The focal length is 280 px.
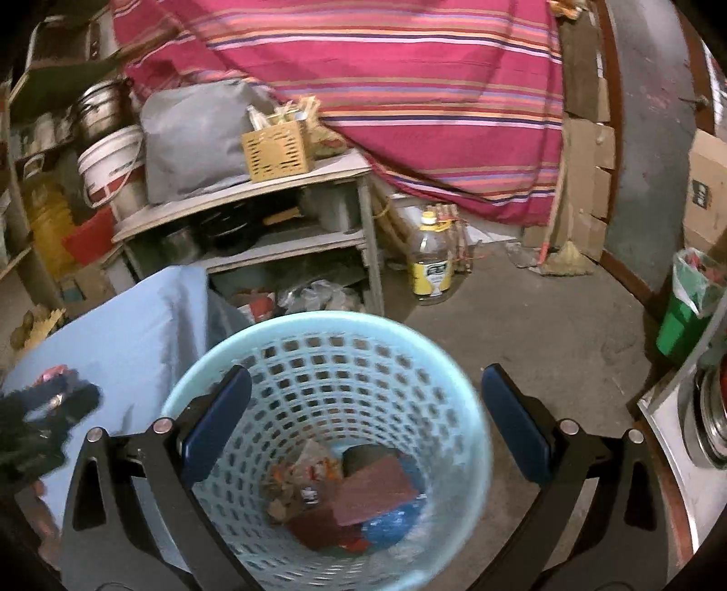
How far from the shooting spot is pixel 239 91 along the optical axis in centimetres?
52.8

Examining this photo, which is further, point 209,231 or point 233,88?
point 209,231

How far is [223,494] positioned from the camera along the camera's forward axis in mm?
186

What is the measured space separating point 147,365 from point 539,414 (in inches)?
14.05

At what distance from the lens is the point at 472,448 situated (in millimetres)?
149

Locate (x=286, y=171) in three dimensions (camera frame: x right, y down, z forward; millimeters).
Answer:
(-180, -279, 604)

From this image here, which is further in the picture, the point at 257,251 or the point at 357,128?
the point at 357,128

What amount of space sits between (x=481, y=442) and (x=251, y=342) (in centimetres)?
21.4

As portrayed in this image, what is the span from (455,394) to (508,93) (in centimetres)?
114.8

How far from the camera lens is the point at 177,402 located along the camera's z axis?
186mm

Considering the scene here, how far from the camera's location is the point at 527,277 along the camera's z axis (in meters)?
1.087

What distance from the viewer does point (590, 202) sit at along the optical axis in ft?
3.289

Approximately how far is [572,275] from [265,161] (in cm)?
132.1

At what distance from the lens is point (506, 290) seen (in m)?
1.049

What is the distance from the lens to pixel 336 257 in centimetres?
103.3

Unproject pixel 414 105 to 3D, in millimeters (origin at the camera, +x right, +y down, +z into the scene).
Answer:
(178, -634, 805)

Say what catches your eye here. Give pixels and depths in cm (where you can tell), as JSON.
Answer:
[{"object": "light blue perforated basket", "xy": [327, 363], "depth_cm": 28.8}, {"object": "plastic oil bottle", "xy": [431, 259], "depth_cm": 94.1}, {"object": "green bin", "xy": [681, 318]}, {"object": "wicker box", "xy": [277, 147], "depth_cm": 57.3}, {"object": "red carton", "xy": [372, 491], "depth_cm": 23.4}]

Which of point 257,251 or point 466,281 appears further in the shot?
point 466,281
